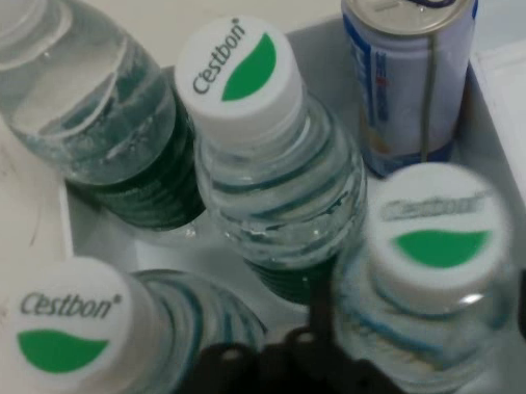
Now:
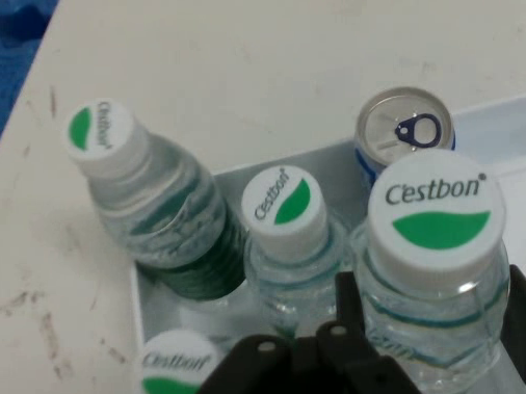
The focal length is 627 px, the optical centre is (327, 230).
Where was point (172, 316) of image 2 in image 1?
[125, 253]
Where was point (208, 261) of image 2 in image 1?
[157, 176]
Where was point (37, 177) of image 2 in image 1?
out of view
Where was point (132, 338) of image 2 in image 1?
hidden
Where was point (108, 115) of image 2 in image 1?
out of view
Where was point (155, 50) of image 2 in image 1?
out of view
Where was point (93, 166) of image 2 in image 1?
out of view
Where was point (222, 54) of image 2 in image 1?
out of view
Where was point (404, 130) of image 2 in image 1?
out of view
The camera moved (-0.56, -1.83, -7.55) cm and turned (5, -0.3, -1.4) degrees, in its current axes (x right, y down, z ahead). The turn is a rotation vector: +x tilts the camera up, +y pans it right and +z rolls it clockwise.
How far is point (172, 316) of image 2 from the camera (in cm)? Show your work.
Match in image 1: (125, 253)
Lens distortion: small
Without the rotation = (125, 253) rotated by (-5, 0.3, 1.4) degrees = (126, 303)
Disparity in x = 126 − 172 = -46 px
Pixels from centre = 126 − 327 = -201 px
Depth = (focal length × move right − pixels from centre × move ahead) / disparity = (627 × (-0.56) − (-201) × (-7.55)) / (-46) = (-351.12 − 1517.55) / (-46) = -1868.67 / (-46) = 40.6 cm
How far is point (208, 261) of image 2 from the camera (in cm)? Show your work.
Match in image 1: (157, 176)
Lens distortion: small
Without the rotation = (157, 176) rotated by (-5, 0.3, 1.4) degrees = (162, 227)
Disparity in x = 162 − 208 = -46 px
Pixels from centre = 162 − 327 = -165 px
Depth = (focal length × move right − pixels from centre × move ahead) / disparity = (627 × (-0.56) − (-165) × (-7.55)) / (-46) = (-351.12 − 1245.75) / (-46) = -1596.87 / (-46) = 34.7 cm
